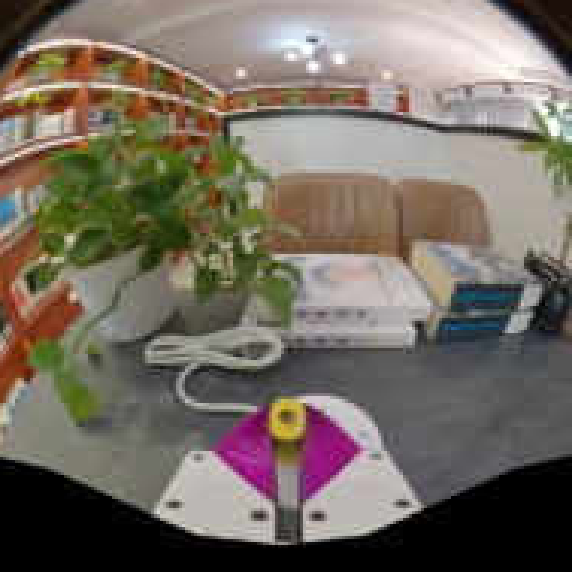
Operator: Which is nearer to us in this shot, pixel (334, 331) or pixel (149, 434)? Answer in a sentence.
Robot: Pixel (149, 434) is closest.
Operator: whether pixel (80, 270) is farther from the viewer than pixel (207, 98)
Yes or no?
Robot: No.
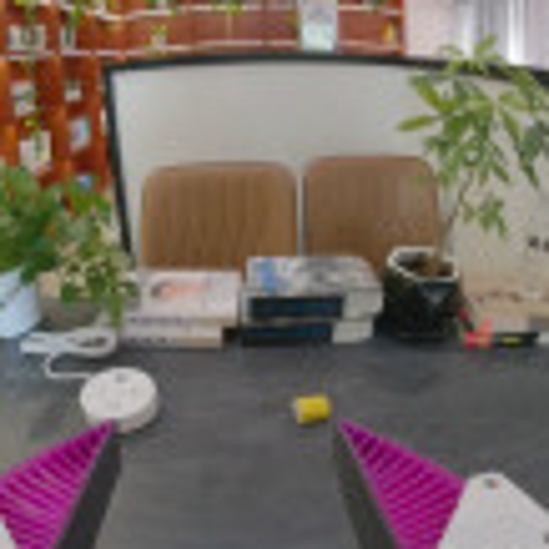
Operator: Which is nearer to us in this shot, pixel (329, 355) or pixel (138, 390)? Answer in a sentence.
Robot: Pixel (138, 390) is closest.
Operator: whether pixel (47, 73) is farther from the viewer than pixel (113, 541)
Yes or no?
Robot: Yes.
